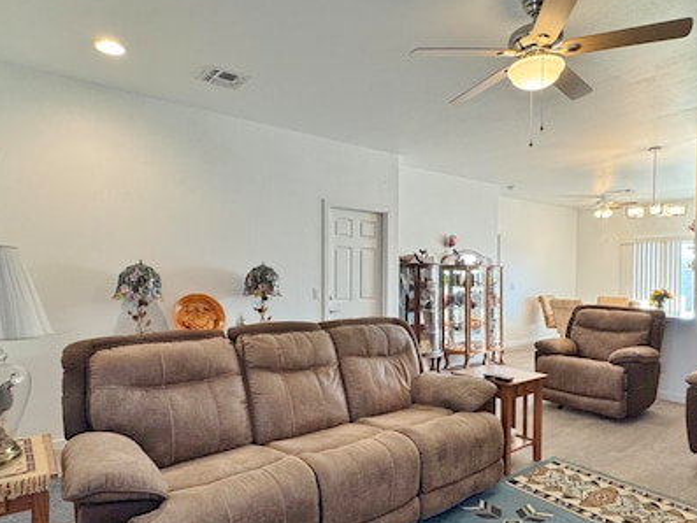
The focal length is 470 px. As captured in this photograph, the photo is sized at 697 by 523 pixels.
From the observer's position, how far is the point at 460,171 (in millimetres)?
6489

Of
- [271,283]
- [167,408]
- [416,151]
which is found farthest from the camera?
[416,151]

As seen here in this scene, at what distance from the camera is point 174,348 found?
231cm

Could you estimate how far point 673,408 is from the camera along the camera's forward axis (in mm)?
4540

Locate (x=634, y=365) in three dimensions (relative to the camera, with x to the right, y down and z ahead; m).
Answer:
(2.55, 0.94, 4.08)

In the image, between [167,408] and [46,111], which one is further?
[46,111]

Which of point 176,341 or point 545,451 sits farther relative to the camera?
point 545,451

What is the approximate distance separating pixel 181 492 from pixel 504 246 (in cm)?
740

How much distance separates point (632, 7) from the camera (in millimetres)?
2507

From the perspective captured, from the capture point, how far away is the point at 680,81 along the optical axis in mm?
3421

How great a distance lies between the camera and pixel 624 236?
351 inches

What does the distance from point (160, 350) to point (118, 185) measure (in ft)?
6.55

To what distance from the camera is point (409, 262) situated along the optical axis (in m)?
6.09

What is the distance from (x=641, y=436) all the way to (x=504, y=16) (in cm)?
335

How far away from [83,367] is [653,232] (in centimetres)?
938

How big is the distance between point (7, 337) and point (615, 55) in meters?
3.57

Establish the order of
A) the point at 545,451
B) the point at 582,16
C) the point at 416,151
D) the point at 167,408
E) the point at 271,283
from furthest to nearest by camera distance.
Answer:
the point at 416,151 → the point at 271,283 → the point at 545,451 → the point at 582,16 → the point at 167,408

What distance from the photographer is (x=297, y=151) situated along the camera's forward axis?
15.5 feet

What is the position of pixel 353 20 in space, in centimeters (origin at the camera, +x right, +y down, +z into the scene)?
(3, -133, 268)

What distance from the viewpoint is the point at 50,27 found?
2.84 meters

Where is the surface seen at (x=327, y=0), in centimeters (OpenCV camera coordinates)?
(-11, -134, 250)

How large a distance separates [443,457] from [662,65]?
294 centimetres

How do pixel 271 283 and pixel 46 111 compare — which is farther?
pixel 271 283
